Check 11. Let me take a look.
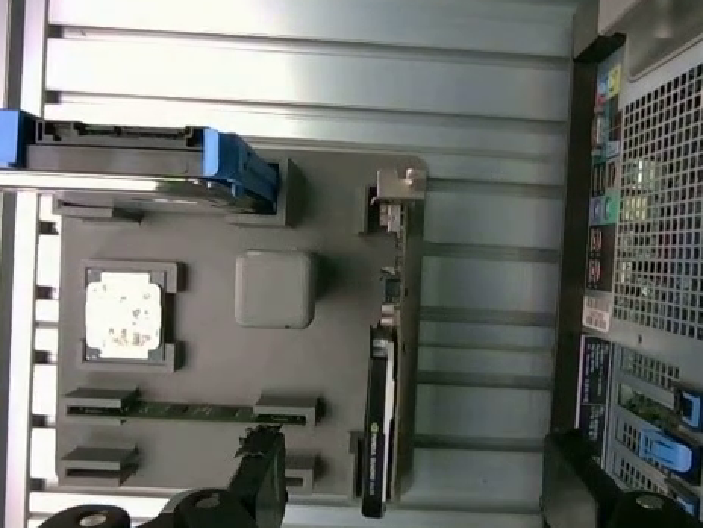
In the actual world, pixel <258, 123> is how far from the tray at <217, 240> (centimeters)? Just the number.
7.6
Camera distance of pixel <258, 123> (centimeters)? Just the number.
36.9
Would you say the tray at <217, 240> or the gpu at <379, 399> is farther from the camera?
tray
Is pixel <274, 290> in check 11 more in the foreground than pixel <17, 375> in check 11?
yes
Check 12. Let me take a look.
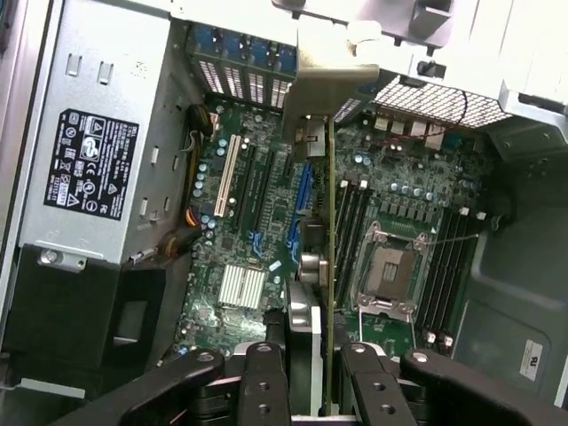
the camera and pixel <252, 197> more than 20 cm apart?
yes
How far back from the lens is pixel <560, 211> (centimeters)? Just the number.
29.1
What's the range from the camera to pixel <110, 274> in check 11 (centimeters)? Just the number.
35.2
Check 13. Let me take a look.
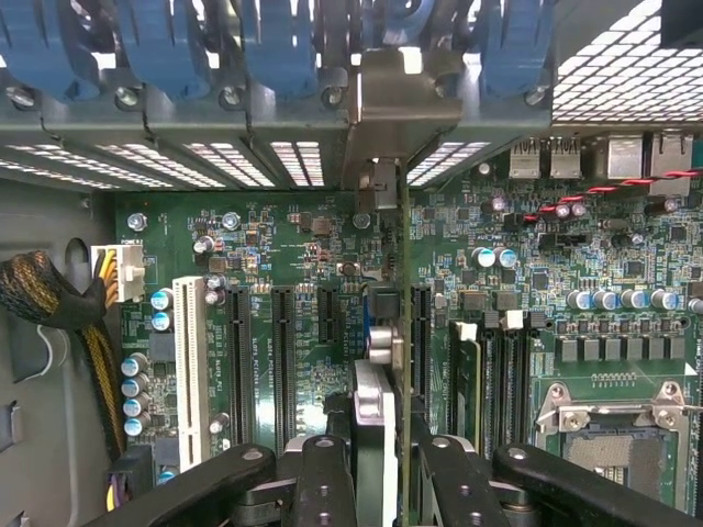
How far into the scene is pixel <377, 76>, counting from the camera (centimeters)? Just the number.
8.5
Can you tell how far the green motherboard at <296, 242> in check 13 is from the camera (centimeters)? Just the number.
19.6
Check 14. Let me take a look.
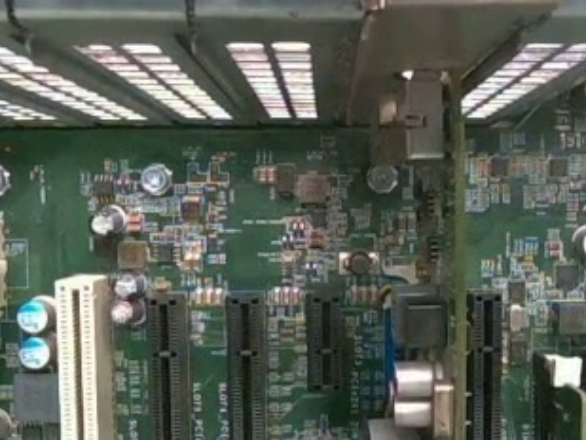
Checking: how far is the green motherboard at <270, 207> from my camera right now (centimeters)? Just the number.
19.7
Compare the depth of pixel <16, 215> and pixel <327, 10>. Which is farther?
pixel <16, 215>
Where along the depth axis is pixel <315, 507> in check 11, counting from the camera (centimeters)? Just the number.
37.4
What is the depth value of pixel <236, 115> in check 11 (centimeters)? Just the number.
36.9
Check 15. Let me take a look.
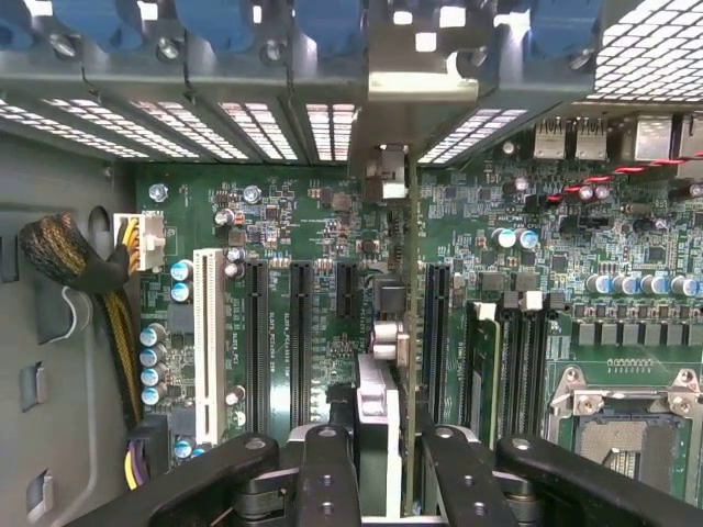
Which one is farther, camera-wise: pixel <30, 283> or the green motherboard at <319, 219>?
green motherboard at <319, 219>
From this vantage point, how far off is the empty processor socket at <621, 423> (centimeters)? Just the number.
20.5
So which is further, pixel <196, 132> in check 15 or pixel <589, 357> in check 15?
pixel <589, 357> in check 15
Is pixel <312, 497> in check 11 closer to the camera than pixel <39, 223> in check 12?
no
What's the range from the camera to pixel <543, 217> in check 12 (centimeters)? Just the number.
31.0
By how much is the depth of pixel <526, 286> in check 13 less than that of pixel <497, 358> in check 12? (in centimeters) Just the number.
12.8
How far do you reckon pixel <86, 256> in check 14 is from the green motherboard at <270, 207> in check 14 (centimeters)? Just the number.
4.9
